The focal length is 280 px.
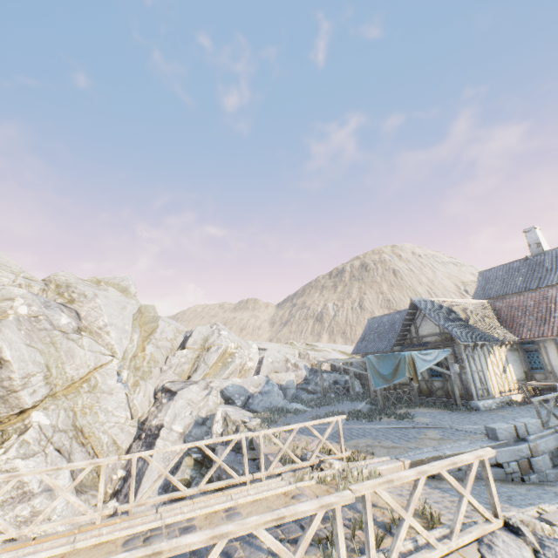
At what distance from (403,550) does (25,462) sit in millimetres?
17332

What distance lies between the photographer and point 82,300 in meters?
22.0

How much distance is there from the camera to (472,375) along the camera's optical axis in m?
15.1

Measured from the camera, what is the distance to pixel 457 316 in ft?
58.0

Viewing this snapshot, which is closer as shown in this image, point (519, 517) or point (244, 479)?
point (519, 517)

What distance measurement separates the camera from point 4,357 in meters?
15.0

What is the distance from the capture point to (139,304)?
2602cm

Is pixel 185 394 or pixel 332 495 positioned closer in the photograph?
pixel 332 495

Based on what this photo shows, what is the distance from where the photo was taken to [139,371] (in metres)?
21.1

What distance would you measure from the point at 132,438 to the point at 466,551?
19.1 m

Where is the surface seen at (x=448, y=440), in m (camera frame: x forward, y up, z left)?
(9.87, -5.72, -6.00)

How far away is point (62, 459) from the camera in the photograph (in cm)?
1441

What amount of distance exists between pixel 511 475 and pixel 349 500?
8442 millimetres

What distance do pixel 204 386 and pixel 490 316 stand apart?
67.8 ft

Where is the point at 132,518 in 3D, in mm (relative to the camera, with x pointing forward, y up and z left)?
(5898, -5060, 3106)

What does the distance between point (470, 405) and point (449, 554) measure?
42.8 ft

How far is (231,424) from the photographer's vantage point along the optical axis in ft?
48.5

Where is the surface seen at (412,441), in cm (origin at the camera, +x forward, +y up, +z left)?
(1008, -587, -483)

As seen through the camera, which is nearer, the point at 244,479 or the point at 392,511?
the point at 392,511

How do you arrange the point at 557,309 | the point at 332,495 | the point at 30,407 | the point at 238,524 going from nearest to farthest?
1. the point at 238,524
2. the point at 332,495
3. the point at 30,407
4. the point at 557,309

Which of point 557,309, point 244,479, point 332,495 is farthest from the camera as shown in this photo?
point 557,309

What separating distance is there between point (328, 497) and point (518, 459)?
900 cm

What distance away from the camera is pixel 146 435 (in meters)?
17.5
